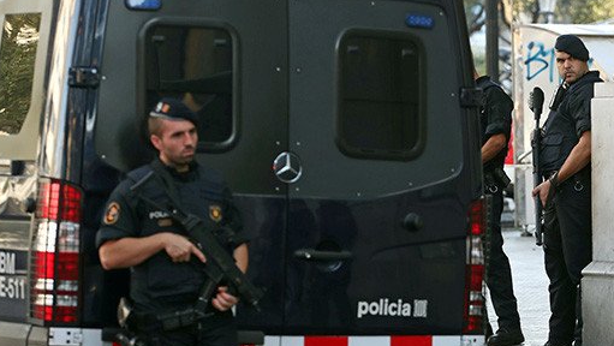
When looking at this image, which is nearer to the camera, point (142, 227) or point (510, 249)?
point (142, 227)

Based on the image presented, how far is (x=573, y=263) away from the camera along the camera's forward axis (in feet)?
40.2

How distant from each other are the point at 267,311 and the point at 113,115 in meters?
0.95

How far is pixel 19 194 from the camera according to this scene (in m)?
7.59

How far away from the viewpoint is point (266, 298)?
25.2 feet

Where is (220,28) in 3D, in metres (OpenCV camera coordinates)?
(-0.32, -0.54, 7.60)

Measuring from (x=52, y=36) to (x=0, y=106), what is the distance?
0.45 meters

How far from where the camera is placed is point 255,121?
7653 mm

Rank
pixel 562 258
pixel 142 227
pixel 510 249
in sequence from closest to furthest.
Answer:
pixel 142 227 < pixel 562 258 < pixel 510 249

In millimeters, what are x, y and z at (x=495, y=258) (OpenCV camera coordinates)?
(1249, 569, 13548)

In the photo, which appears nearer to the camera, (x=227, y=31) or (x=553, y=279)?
(x=227, y=31)

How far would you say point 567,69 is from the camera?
485 inches

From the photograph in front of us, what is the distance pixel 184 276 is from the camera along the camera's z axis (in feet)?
24.0

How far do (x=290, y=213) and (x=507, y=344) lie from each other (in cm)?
617

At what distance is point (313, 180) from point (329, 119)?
9.6 inches

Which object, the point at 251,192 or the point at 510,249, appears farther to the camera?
the point at 510,249

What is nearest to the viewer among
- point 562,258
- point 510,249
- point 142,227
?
point 142,227

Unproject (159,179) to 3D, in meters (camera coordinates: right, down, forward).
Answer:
(-0.52, 0.02, 7.29)

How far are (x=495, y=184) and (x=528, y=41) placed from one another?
1585 cm

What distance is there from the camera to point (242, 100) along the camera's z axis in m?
7.63

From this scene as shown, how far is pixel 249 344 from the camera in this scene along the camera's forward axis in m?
7.64

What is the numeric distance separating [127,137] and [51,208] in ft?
1.25

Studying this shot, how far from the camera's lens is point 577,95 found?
1221 cm
